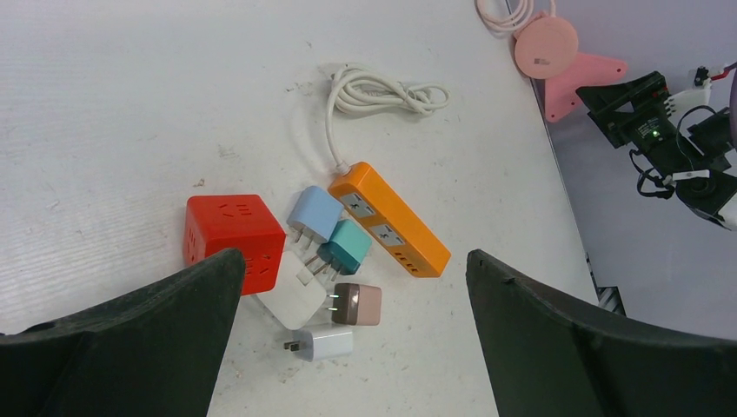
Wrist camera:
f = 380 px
What would the orange power strip at pixel column 361, row 190 measure tip to tip?
=> 15.4 cm
Estimate the camera's range to the orange power strip at pixel column 361, row 190.
=> 38.1 cm
From the camera, how far is the red cube socket at pixel column 231, row 221?
=> 27.5 cm
How much distance lies between the orange power strip at pixel column 361, row 190 and the red cube socket at pixel column 231, row 221, point to point?
=> 14.4 cm
